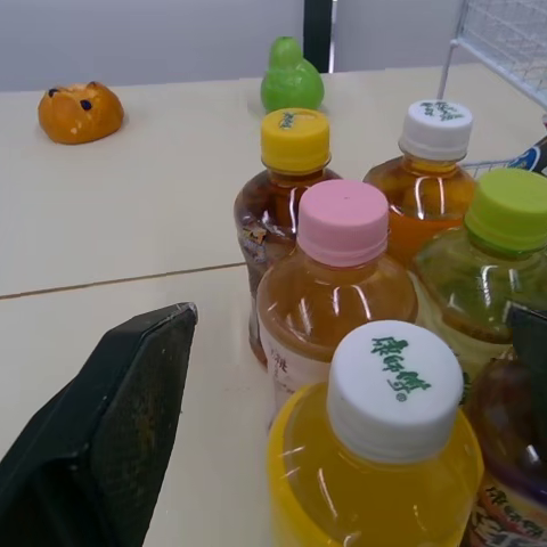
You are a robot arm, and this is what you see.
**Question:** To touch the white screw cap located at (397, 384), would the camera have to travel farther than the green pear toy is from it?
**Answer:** No.

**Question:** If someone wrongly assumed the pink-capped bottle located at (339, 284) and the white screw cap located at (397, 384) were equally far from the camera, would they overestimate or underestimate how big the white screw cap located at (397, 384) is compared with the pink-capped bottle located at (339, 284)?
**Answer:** Overestimate.

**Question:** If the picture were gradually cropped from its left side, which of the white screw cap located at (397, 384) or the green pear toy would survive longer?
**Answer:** The white screw cap.

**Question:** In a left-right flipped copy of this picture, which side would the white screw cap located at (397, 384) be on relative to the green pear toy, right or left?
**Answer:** Left.

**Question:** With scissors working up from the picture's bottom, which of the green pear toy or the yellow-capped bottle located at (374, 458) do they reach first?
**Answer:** The yellow-capped bottle.

